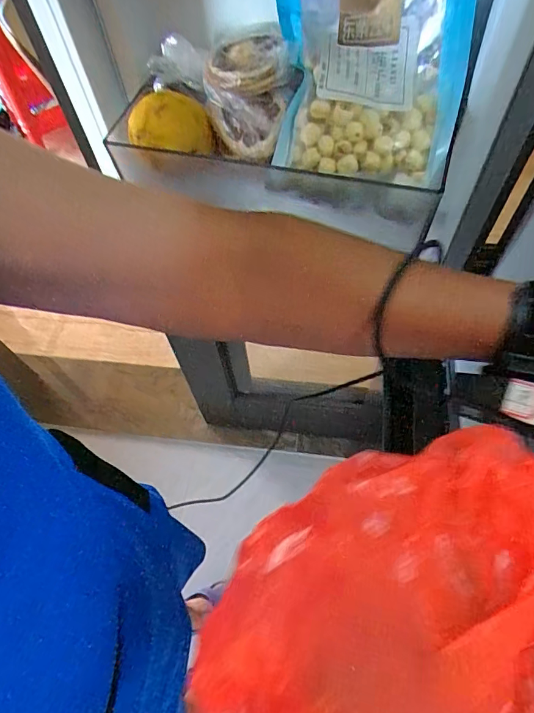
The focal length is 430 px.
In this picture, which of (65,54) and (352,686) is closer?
(352,686)

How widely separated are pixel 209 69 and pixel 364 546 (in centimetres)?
35.3

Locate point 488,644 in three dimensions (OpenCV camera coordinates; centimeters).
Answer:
(7.6, 9.8, 14.8)

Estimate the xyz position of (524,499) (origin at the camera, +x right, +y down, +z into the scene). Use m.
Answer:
(0.102, 0.057, 0.172)

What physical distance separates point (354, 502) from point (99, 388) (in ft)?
5.058

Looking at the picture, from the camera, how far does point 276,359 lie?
151.6 centimetres

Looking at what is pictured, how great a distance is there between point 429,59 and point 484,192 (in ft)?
0.497

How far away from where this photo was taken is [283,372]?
1554 mm

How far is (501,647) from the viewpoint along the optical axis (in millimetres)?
153

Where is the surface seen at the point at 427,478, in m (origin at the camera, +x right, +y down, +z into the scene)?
(0.070, 0.053, 0.189)

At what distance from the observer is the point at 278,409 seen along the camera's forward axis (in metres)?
1.338

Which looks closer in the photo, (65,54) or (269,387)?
(65,54)

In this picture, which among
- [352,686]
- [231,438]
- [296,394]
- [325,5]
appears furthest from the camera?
[231,438]

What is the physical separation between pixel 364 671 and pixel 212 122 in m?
0.378

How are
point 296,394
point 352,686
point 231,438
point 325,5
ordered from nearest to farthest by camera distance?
point 352,686 < point 325,5 < point 296,394 < point 231,438

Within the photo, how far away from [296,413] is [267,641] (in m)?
1.168

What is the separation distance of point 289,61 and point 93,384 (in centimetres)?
145.1

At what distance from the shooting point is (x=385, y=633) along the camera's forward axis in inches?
5.97

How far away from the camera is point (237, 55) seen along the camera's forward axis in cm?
34.4

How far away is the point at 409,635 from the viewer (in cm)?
14.7

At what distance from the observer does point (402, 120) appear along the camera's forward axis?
309mm

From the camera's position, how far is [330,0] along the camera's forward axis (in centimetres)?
32.8

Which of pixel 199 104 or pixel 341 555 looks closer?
pixel 341 555
